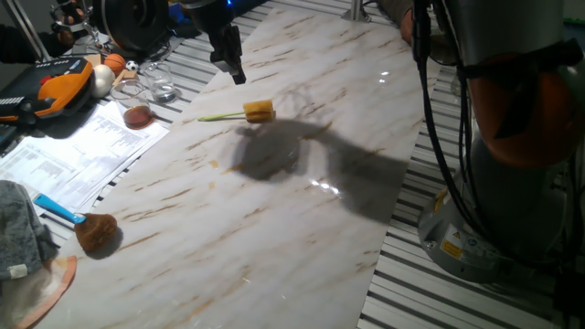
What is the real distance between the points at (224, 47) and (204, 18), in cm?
6.1
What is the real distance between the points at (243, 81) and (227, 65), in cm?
7.2
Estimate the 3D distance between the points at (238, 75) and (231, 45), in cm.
6.3
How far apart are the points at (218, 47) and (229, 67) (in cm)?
4.2
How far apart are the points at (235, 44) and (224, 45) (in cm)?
4.3
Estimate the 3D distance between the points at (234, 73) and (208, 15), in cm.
13.0
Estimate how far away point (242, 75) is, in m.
0.83
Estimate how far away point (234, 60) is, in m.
0.80
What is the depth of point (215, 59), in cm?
74.7
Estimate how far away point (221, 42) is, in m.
0.75
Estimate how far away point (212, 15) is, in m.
0.72
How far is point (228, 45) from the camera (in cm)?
77.2
